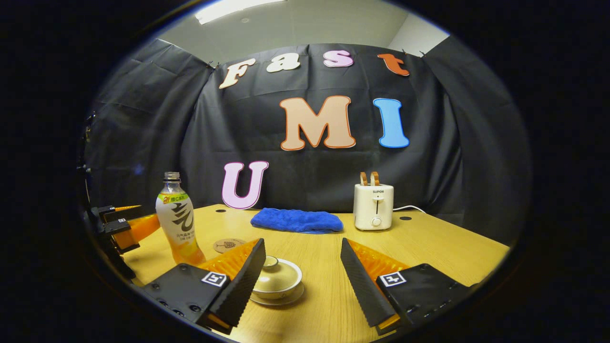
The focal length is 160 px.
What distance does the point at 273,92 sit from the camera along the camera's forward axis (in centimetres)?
80.8

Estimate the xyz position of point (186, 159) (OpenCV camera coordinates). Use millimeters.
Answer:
(-963, -152, 917)

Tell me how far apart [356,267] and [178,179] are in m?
0.268

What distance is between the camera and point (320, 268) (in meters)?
0.261

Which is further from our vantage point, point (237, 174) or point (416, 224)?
point (237, 174)

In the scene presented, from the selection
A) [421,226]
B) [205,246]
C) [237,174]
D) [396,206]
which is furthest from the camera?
[237,174]

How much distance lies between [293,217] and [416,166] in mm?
655

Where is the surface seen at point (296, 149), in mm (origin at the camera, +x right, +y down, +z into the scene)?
(-55, -164, 788)

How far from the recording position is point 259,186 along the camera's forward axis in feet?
2.725

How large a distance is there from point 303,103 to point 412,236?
87.1 centimetres

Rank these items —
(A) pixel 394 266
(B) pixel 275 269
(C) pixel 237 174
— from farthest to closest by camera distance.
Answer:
(C) pixel 237 174
(B) pixel 275 269
(A) pixel 394 266

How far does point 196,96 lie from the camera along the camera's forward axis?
84.3cm

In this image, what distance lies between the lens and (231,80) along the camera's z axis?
87.7 centimetres

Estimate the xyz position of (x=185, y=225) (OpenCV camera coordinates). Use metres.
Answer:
(-0.182, 0.083, 0.160)

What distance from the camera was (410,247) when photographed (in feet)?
0.947

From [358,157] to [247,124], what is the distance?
69.8cm

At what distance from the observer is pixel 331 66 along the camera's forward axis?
29.40 inches

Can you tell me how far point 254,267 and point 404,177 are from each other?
77.3cm

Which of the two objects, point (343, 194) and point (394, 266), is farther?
point (343, 194)

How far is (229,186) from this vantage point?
2.861ft

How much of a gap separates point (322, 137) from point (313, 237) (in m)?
0.554

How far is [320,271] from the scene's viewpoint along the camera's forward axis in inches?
9.81
